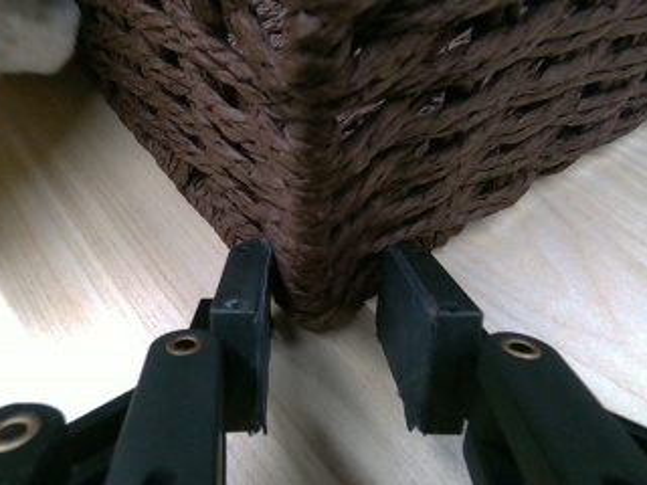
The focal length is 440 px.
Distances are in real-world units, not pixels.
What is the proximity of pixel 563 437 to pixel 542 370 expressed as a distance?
12 mm

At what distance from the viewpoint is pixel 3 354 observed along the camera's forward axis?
10.1 cm

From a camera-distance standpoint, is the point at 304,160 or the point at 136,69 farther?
the point at 136,69

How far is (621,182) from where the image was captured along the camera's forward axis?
0.468 ft

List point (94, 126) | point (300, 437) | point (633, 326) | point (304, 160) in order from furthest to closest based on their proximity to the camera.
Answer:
point (94, 126), point (633, 326), point (300, 437), point (304, 160)

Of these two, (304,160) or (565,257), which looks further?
(565,257)

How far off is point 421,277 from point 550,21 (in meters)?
0.046

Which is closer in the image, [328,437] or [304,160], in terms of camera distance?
[304,160]

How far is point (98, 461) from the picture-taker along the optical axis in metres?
0.059

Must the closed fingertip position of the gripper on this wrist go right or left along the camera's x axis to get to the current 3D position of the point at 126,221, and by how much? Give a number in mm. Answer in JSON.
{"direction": "left", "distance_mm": 55}

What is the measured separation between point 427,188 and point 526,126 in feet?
0.088

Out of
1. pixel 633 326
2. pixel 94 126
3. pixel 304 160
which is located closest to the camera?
pixel 304 160

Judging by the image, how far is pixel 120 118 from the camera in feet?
0.463

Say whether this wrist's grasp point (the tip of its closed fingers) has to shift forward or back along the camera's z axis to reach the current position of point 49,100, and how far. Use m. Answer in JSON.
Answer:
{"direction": "forward", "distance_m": 0.035}

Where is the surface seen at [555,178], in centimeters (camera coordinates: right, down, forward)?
(6.7, -1.9, 13.5)

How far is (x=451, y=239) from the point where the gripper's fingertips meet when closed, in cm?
3.5

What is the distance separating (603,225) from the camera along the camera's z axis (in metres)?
0.133

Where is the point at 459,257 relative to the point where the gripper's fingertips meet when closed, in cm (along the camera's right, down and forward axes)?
(3.7, -0.3, 0.4)

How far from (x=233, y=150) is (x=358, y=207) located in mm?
24

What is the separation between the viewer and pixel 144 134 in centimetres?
13.2

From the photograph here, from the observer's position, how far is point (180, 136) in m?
0.094

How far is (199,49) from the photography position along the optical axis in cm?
6.9

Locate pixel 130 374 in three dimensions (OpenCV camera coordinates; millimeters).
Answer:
(-46, 31, 100)

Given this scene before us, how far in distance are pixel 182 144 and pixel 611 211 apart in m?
0.123

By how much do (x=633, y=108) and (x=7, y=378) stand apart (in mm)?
182

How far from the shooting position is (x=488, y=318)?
115mm

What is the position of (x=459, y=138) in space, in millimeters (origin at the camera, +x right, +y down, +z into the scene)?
(24, -19, 81)
